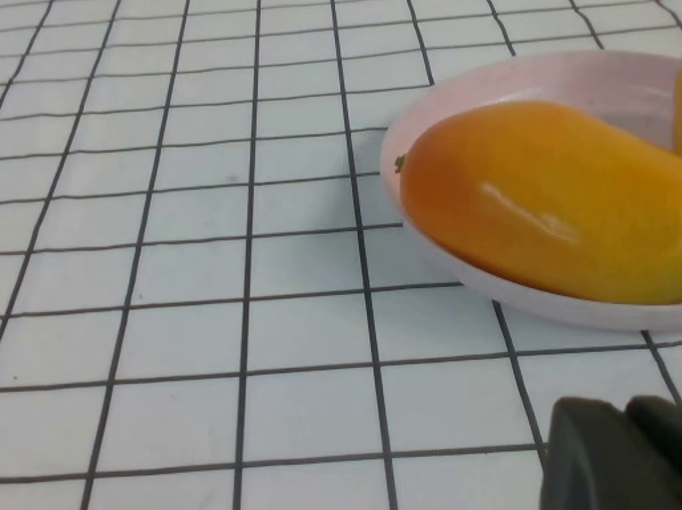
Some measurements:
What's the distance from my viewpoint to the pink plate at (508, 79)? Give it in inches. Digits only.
15.4
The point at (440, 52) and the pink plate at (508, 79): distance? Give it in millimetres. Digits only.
69
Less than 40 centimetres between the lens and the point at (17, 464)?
Yep
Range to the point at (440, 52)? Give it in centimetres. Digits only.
45.0
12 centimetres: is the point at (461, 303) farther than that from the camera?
Yep
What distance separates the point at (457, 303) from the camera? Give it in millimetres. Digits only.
302
